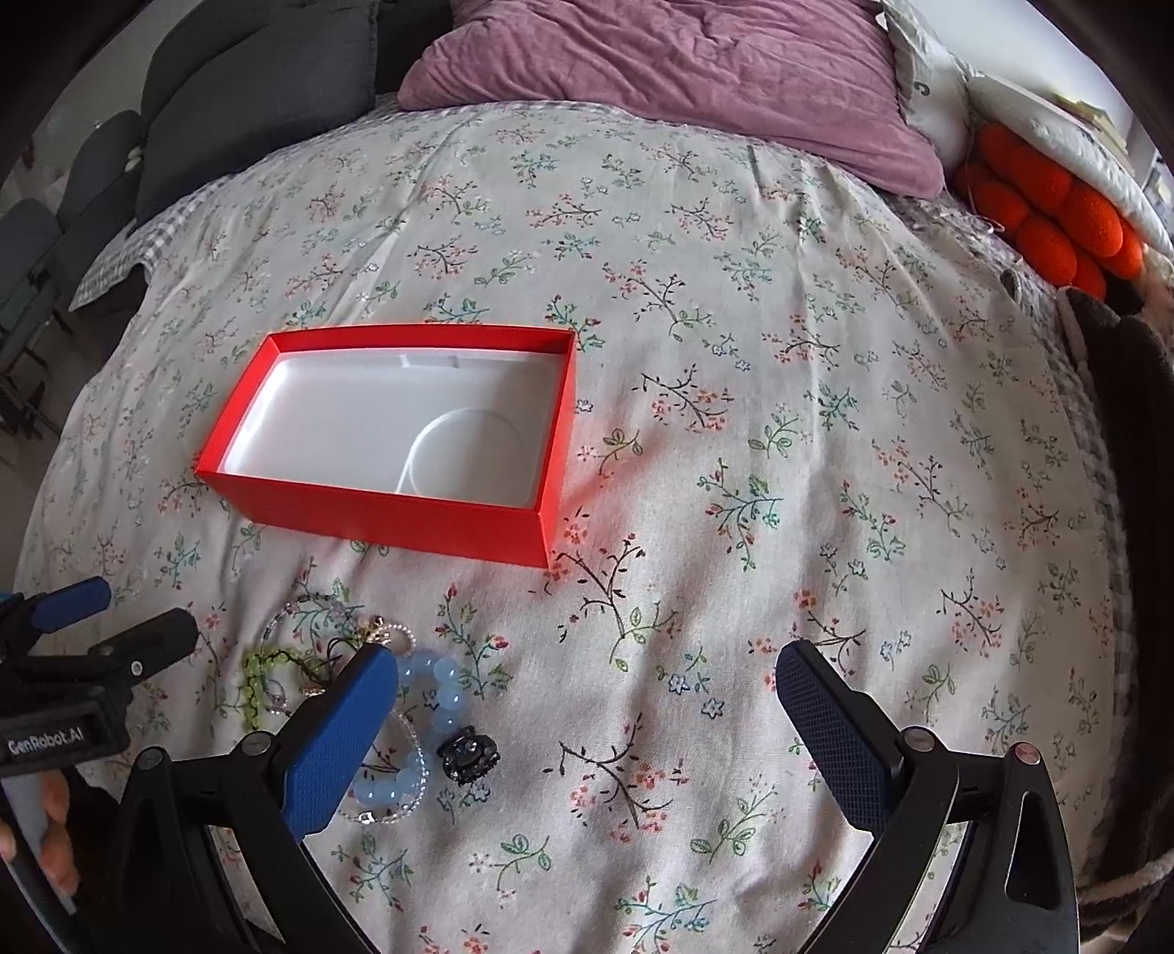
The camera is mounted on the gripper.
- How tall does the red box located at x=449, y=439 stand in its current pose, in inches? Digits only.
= 2.2
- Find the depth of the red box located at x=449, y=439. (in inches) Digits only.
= 7.6
